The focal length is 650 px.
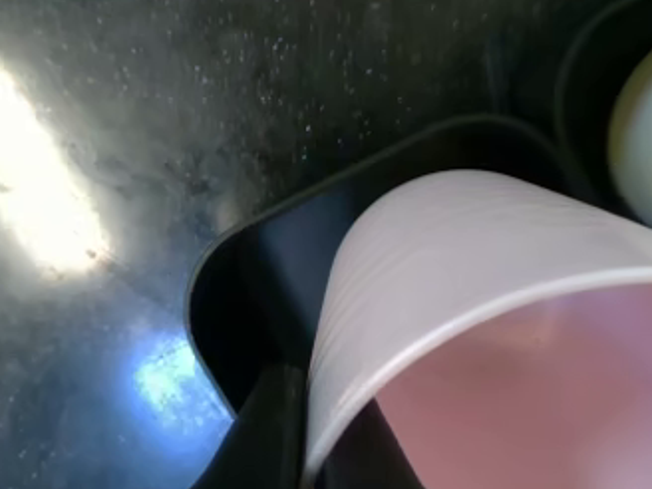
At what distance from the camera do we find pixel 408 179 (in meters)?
0.168

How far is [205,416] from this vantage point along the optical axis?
193 millimetres

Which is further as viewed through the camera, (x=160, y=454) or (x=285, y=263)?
(x=160, y=454)

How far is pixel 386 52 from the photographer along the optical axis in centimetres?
17.5

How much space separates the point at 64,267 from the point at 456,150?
0.112m

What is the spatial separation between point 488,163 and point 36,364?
13.8 cm

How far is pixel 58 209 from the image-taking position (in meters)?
0.174

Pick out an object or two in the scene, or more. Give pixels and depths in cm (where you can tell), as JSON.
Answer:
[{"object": "rack", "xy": [253, 273], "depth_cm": 17.8}, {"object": "pink cup", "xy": [589, 384]}]

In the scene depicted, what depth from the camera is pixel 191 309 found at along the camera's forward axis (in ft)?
0.591

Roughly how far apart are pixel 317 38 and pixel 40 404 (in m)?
0.132

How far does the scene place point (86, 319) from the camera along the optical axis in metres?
0.182

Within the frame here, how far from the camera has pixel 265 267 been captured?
0.178 meters

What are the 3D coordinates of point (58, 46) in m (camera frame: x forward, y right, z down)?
(0.164, -0.072, -0.053)

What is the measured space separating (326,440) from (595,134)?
12.9 cm

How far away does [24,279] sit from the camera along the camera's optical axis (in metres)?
0.177

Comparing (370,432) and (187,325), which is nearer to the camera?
(370,432)

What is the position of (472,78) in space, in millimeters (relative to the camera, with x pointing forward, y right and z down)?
(179, 40, -46)
